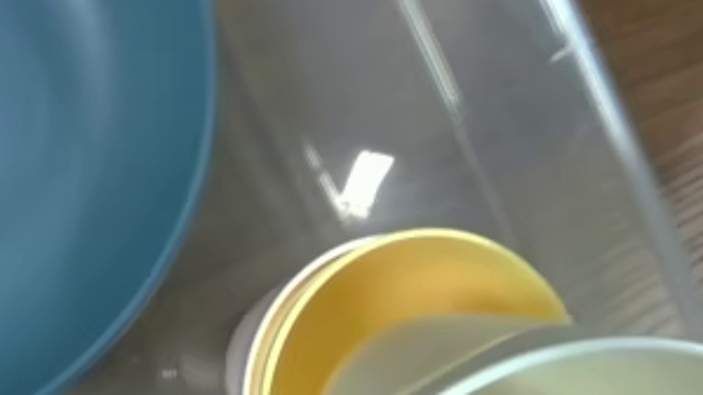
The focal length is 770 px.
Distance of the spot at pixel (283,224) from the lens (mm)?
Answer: 265
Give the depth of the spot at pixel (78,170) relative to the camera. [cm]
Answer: 22.2
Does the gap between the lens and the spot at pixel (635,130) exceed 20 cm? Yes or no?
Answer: yes
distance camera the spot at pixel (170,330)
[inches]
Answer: 9.8
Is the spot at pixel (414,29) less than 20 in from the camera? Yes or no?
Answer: yes
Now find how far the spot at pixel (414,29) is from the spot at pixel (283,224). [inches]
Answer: 3.5
